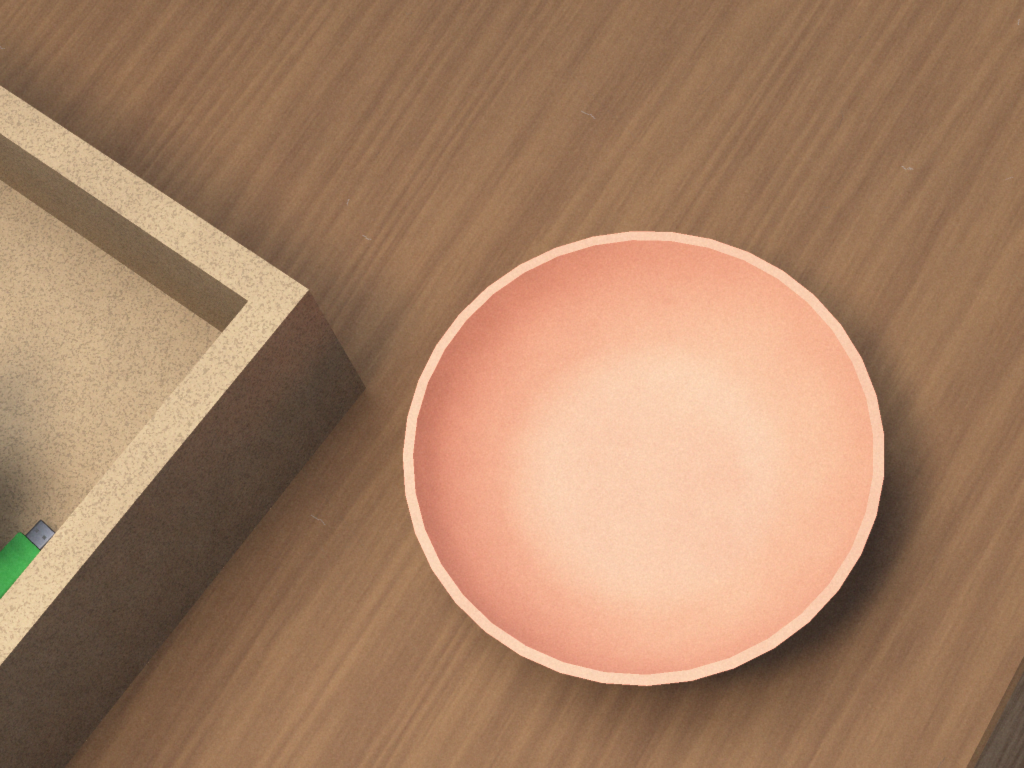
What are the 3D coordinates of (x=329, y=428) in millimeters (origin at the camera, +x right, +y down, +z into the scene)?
(-58, 14, 494)

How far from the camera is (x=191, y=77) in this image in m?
0.554

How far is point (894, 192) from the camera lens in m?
0.502

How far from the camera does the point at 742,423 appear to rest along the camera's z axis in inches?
18.73

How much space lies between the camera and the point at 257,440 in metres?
0.456

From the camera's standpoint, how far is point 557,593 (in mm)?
458

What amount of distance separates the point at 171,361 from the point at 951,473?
9.86 inches

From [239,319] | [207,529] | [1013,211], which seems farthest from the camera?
[1013,211]

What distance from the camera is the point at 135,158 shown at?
0.544 meters

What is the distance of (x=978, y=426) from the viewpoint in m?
0.470

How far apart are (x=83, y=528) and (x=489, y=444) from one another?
0.412 ft

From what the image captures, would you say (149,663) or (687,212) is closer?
(149,663)

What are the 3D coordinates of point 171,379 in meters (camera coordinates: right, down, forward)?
(-0.111, -0.001, 0.507)

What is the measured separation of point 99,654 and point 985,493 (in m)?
0.264

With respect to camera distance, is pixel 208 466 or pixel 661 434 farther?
pixel 661 434

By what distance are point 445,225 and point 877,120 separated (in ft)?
0.484

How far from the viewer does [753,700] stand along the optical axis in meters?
0.448
